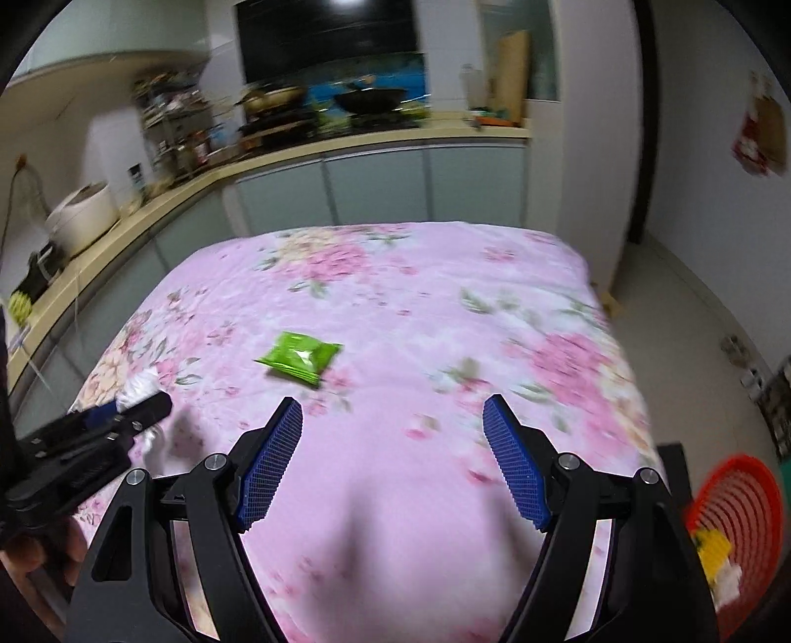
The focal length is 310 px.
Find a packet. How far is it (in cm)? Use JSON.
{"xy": [299, 357], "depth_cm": 24.0}
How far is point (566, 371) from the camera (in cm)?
21.7
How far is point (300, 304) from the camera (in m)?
0.330
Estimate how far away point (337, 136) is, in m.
0.964
